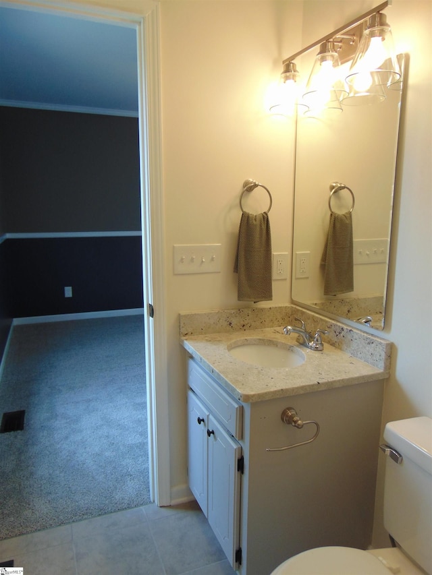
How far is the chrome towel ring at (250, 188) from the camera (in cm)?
179.8
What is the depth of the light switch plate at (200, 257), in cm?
178.4
